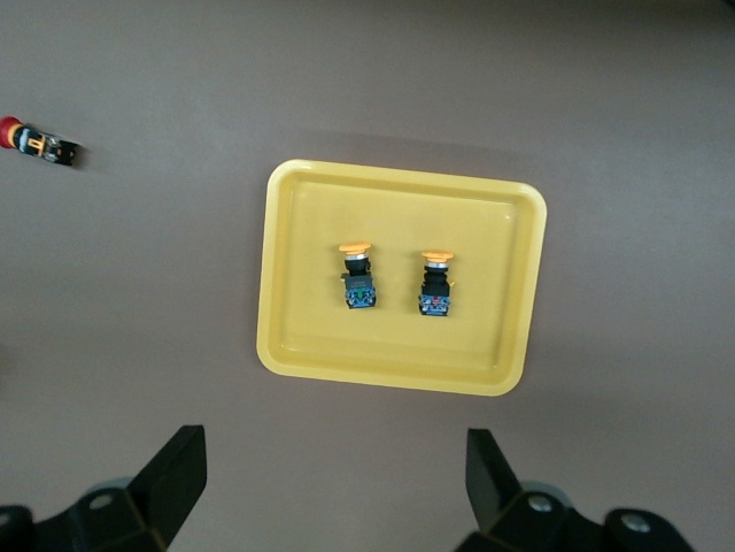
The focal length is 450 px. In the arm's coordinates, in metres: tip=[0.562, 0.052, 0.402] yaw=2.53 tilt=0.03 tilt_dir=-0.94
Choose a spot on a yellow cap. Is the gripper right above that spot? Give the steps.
Yellow cap: pixel (356, 247)
Going straight down, the gripper lands at: (366, 294)
Error right in the picture ≈ -0.012 m
Error up in the picture ≈ 0.055 m
Picture right, in the arm's axes = (cos(yaw), sin(yaw)) = (cos(2.53), sin(2.53)) = (-0.819, 0.574)
Picture up, in the arm's axes = (-sin(yaw), cos(yaw)) = (-0.574, -0.819)
Move = error right * picture right + error up * picture up = -0.012 * (-0.819, 0.574) + 0.055 * (-0.574, -0.819) = (-0.022, -0.052) m
Target = tip + move = (0.562, 0.052) + (-0.022, -0.052) = (0.540, 0.000) m
Distance to move = sqrt((-0.022)^2 + (-0.052)^2) = 0.056 m
Lined up (within 0.02 m)? 0.056 >= 0.02, so no
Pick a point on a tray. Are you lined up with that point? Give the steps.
Tray: pixel (323, 206)
Going straight down, the gripper lands at: (366, 294)
Error right in the picture ≈ -0.054 m
Error up in the picture ≈ 0.106 m
Picture right, in the arm's axes = (cos(yaw), sin(yaw)) = (cos(2.53), sin(2.53)) = (-0.819, 0.574)
Picture up, in the arm's axes = (-sin(yaw), cos(yaw)) = (-0.574, -0.819)
Move = error right * picture right + error up * picture up = -0.054 * (-0.819, 0.574) + 0.106 * (-0.574, -0.819) = (-0.017, -0.118) m
Target = tip + move = (0.562, 0.052) + (-0.017, -0.118) = (0.545, -0.066) m
Distance to move = sqrt((-0.017)^2 + (-0.118)^2) = 0.119 m
Lined up (within 0.02 m)? 0.119 >= 0.02, so no
